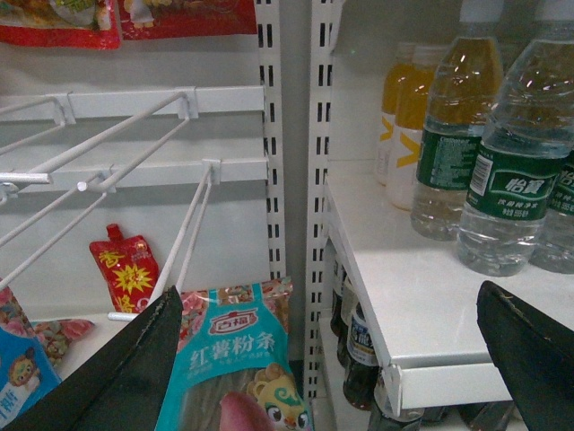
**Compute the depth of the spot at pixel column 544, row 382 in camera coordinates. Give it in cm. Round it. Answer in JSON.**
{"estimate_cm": 8}

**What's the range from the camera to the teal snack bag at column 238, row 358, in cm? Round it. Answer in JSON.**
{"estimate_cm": 49}

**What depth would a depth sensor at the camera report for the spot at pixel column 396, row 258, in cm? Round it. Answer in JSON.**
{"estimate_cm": 36}

